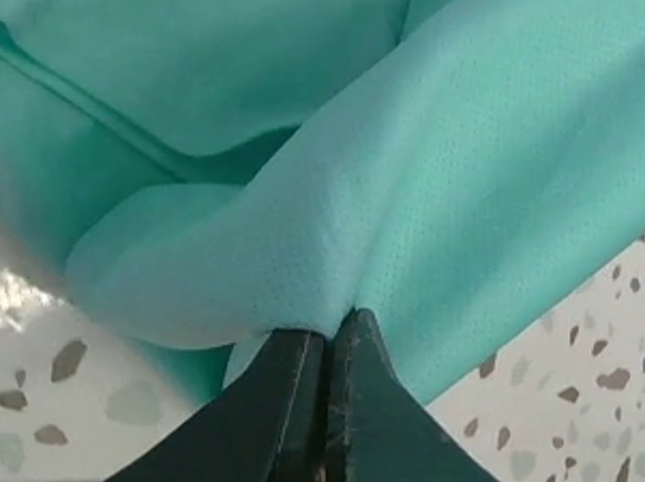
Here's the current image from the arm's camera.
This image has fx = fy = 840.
1. Depth estimate for point [470, 416], please. I need it in cm. Answer in a sentence.
Point [470, 416] is at a depth of 37.9 centimetres.
2. Depth estimate for point [341, 341], please. I need it in cm. Answer in a sentence.
Point [341, 341] is at a depth of 12.2 centimetres.
3. Depth estimate for point [22, 365], please. I need it in cm. Answer in a sentence.
Point [22, 365] is at a depth of 25.3 centimetres.
